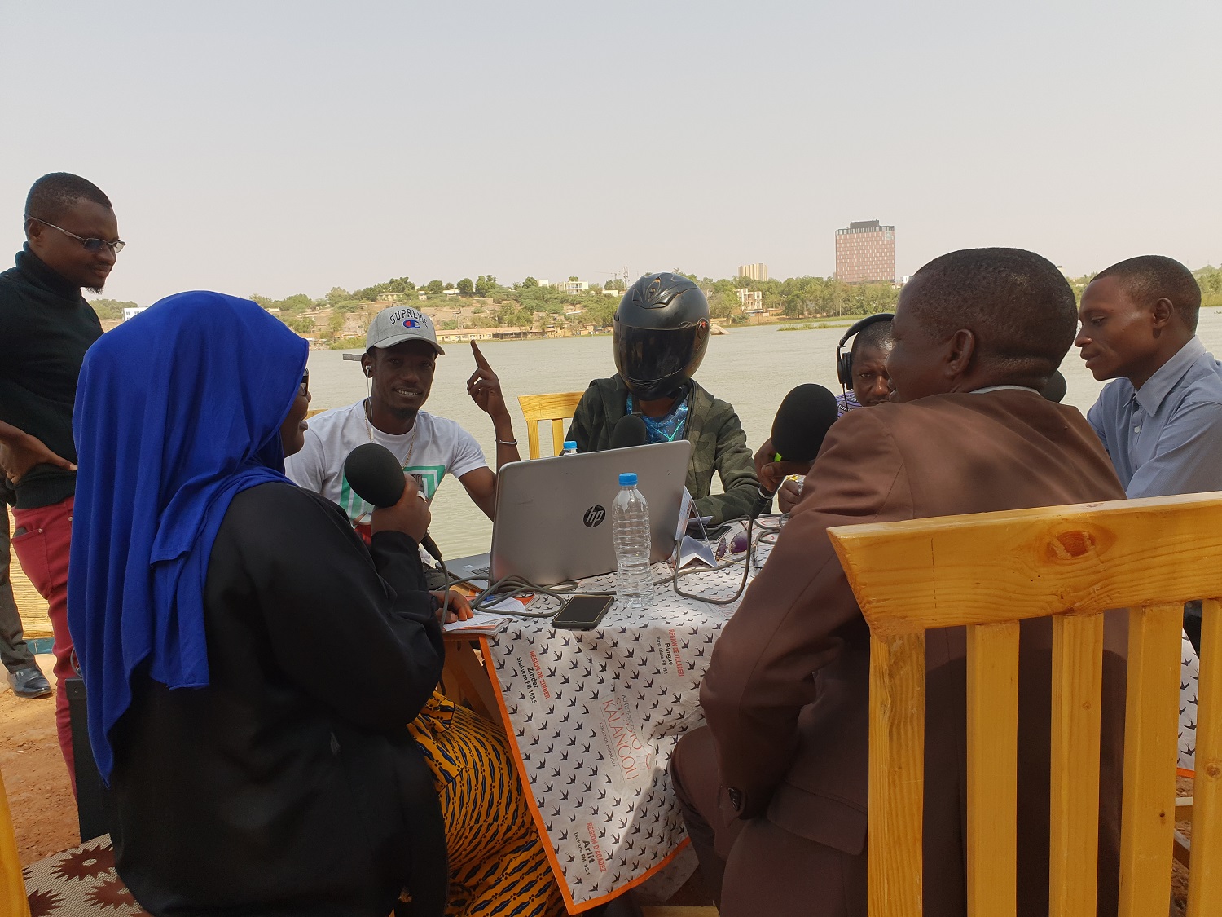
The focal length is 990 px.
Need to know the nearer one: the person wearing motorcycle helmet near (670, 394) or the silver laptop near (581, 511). The silver laptop.
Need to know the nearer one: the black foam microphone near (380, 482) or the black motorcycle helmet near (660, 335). The black foam microphone.
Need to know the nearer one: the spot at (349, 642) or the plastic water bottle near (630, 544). The spot at (349, 642).
